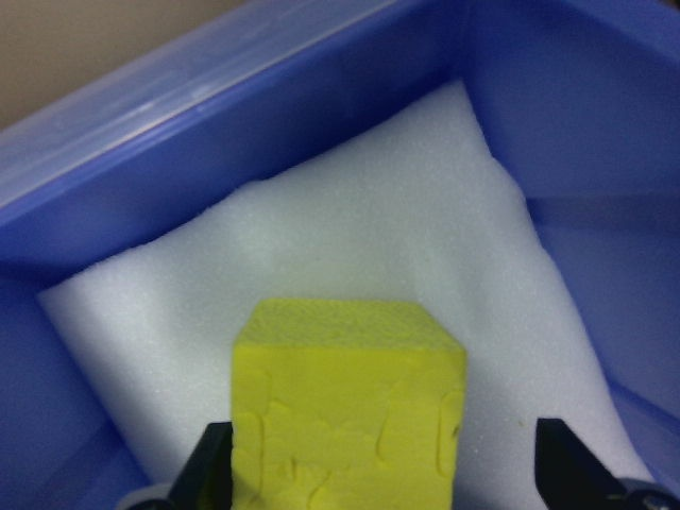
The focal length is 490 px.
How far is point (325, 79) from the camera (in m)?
0.15
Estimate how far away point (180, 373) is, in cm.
17.5
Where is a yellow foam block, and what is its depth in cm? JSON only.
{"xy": [346, 425], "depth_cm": 11.8}
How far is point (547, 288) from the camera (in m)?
0.18
